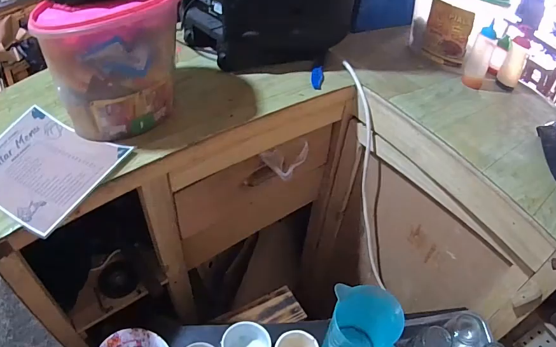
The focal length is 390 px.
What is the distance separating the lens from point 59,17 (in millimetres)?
537

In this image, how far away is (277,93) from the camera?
78.4cm

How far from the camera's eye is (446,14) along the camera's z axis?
870 mm

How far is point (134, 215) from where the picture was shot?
0.87 m

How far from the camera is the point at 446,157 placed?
715 mm

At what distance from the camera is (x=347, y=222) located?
1.09 m

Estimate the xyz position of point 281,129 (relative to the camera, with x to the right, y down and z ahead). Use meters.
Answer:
(0.008, -0.087, 0.773)

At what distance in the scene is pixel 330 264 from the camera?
49.16 inches

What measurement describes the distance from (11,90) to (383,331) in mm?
995

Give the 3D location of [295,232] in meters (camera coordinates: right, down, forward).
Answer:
(0.058, 0.192, 1.259)

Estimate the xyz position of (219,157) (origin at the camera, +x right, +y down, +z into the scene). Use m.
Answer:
(-0.106, -0.030, 0.715)

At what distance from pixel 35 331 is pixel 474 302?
1.76m

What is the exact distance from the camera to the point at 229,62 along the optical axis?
821 mm

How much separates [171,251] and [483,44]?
886 mm

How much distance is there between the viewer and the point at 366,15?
1093mm

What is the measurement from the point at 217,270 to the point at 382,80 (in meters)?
0.66
